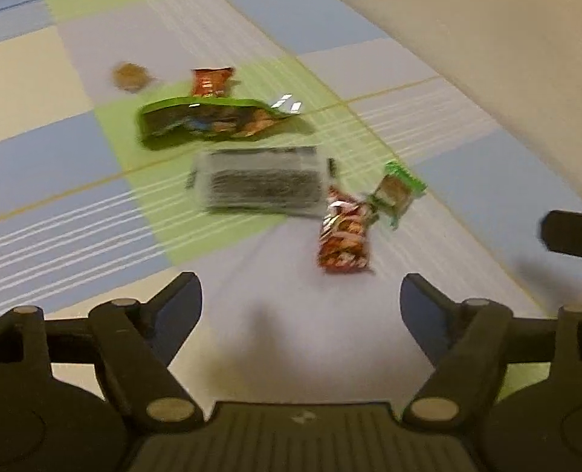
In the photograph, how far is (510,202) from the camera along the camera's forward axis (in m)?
0.306

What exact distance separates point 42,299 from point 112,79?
0.627 ft

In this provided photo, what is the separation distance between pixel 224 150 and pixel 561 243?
196 millimetres

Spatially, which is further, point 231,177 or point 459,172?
point 459,172

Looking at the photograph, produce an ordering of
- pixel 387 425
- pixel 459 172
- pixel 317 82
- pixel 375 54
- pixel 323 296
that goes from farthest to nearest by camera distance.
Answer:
pixel 375 54 > pixel 317 82 > pixel 459 172 > pixel 323 296 > pixel 387 425

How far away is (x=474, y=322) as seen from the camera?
0.093 meters

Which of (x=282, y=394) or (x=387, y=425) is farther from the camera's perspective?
(x=282, y=394)

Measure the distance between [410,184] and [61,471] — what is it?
0.885 ft

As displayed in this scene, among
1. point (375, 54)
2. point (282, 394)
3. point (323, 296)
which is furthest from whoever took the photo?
point (375, 54)

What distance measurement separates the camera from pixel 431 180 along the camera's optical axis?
307 mm

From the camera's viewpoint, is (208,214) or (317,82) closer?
(208,214)

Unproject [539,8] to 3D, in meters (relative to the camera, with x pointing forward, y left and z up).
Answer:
(0.278, -0.194, 0.171)

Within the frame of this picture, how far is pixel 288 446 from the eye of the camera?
58 millimetres

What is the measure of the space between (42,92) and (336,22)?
0.943 feet

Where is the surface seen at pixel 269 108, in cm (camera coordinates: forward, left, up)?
(28.7, 1.4, 8.3)

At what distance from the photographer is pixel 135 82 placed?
1.038 feet

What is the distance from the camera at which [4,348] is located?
0.081 metres

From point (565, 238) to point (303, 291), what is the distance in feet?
0.455

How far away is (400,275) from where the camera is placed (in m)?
0.260

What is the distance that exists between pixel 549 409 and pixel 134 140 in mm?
291

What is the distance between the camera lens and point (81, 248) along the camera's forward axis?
0.240 meters

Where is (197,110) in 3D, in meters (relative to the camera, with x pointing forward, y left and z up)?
(0.277, 0.060, 0.079)

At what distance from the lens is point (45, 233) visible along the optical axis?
0.241m
